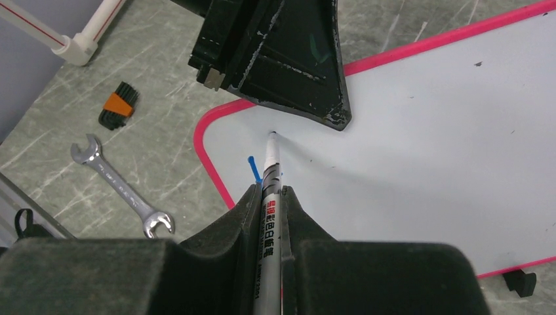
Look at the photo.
<question>With the gripper at the image centre, which of its sides is more likely to bump the orange-and-black clip, right or left?</question>
<answer>left</answer>
<question>Poking the orange-and-black clip so it moves toward the image's vertical centre line: left or right side?</question>
<answer>left</answer>
